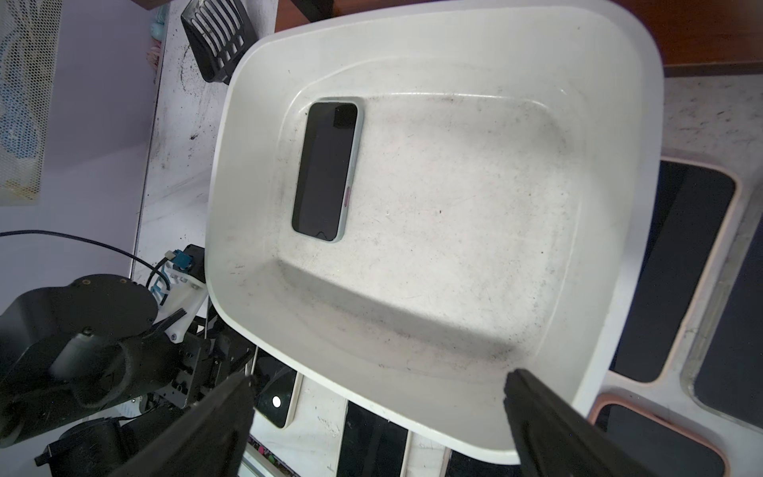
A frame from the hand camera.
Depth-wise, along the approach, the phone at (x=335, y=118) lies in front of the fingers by 27.6 centimetres.
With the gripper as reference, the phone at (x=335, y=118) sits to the left.
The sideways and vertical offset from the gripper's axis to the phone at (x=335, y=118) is 5.2 centimetres left and 6.2 centimetres up.
